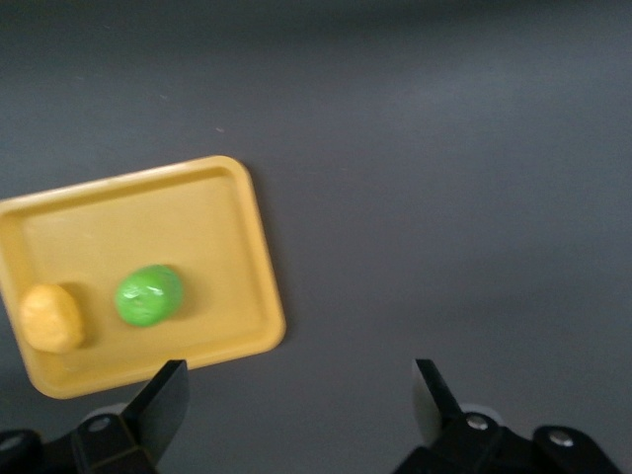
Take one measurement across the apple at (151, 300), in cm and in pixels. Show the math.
Physical span ~ 7.0 cm
Edges: (138, 270), (160, 321)
Span in pixels = sqrt((160 - 138)**2 + (321 - 270)**2) = 56 px
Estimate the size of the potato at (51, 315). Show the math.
Physical span ~ 8.7 cm
Edges: (51, 284), (51, 353)
Span in pixels = 353 - 284 = 69 px
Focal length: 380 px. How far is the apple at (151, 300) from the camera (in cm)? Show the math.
Depth = focal length * physical span / span in pixels = 380 * 7.0 / 56 = 47.5 cm
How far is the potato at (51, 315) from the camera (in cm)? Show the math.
Depth = focal length * physical span / span in pixels = 380 * 8.7 / 69 = 47.9 cm
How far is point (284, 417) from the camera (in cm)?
55.5
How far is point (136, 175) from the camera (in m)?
0.490
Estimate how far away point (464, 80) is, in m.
0.525
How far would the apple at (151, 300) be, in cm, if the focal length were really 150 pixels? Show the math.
Depth = focal length * physical span / span in pixels = 150 * 7.0 / 56 = 18.8 cm
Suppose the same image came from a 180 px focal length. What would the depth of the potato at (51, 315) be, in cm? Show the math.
Depth = focal length * physical span / span in pixels = 180 * 8.7 / 69 = 22.7 cm
